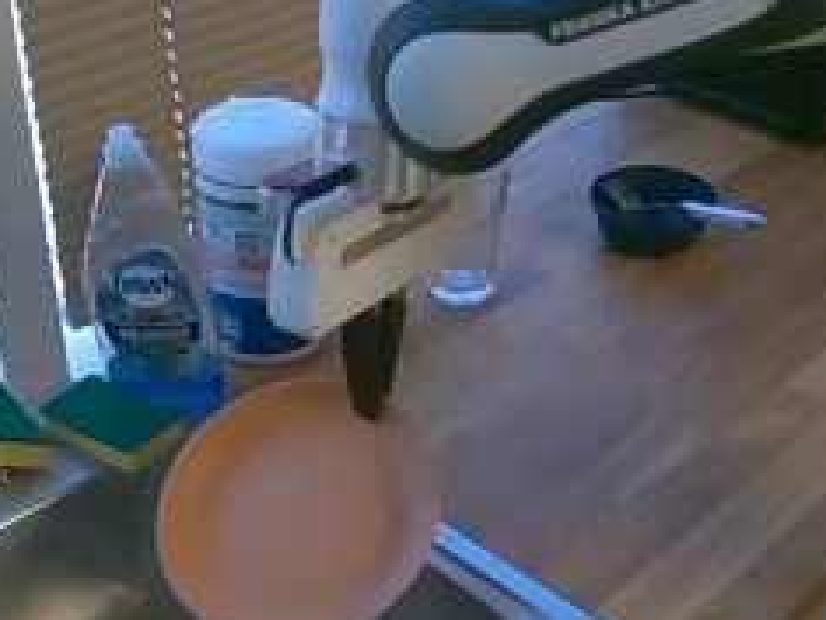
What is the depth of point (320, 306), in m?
0.867
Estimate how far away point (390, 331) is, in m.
0.966
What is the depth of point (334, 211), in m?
0.873
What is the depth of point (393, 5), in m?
0.834
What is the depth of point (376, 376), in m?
0.965
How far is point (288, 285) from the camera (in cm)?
86.2
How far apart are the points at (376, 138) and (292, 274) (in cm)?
9.9
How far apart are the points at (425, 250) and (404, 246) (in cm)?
3.0
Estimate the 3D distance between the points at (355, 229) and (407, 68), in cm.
15.8
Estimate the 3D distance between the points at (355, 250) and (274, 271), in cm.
5.7
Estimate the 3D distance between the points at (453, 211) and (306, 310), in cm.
17.3
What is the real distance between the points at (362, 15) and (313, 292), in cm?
16.9
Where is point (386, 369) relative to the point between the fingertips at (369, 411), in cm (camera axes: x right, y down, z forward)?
1.2, -3.1, -1.6
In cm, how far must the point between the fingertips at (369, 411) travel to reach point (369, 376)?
4.0
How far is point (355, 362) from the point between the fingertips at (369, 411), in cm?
4.7
